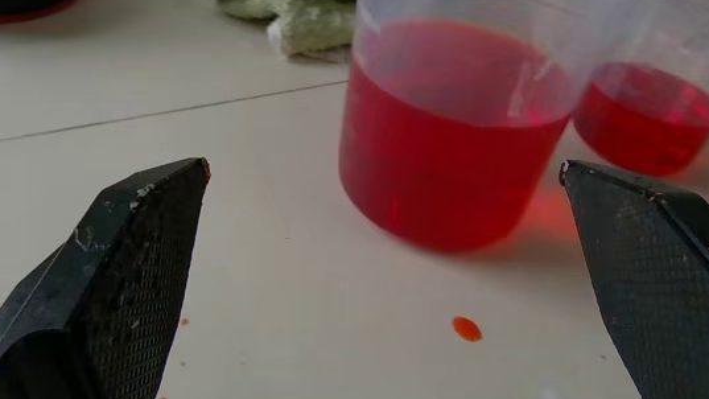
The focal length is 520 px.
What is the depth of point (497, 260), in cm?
20.6
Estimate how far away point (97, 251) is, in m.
0.064
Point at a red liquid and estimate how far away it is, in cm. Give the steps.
Position in the image: (445, 155)
Edge pixels: (346, 102), (543, 167)
Size in the image = √((543 - 346)² + (167 - 102)²) = 207 px
Actual size ≈ 7.8 cm
Depth = focal length × actual size / size in the image = 520 × 7.8 / 207 = 19.6 cm
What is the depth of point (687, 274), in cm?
6.6
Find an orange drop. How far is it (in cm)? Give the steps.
Position in the image: (465, 326)
Edge pixels: (455, 317), (478, 340)
Size in the image = √((478 - 455)² + (340 - 317)²) = 33 px
Actual size ≈ 1.1 cm
Depth = focal length × actual size / size in the image = 520 × 1.1 / 33 = 17.3 cm
